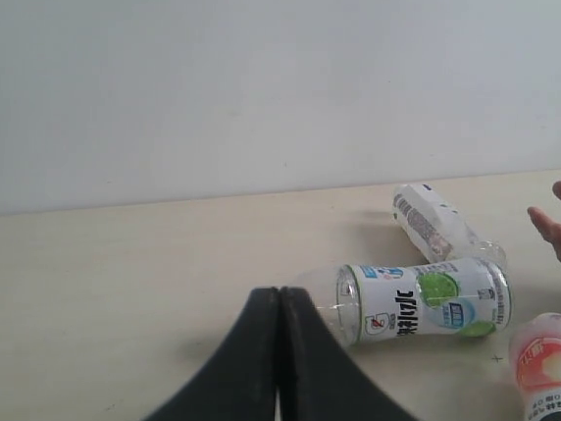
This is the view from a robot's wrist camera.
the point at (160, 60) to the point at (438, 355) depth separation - 7 inches
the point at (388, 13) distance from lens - 25 inches
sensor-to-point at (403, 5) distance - 25 inches
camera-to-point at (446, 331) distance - 16 inches
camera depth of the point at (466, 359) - 16 inches
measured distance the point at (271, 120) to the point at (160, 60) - 6 inches
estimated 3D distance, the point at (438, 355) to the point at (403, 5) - 18 inches
